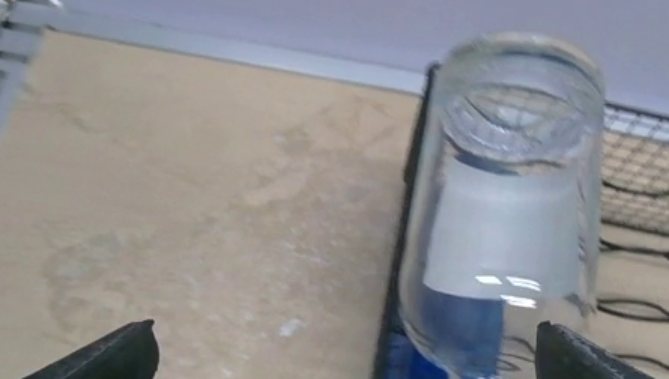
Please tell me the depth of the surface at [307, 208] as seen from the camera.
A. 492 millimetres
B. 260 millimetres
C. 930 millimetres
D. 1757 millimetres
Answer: A
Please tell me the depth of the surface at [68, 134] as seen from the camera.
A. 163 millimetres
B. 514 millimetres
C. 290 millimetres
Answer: B
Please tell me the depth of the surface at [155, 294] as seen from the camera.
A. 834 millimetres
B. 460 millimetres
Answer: B
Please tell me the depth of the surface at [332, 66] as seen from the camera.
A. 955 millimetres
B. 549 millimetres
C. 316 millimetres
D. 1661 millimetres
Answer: B
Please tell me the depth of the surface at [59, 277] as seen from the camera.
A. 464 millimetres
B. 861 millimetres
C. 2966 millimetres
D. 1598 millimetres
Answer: A
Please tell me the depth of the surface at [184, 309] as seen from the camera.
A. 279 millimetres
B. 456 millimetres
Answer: B
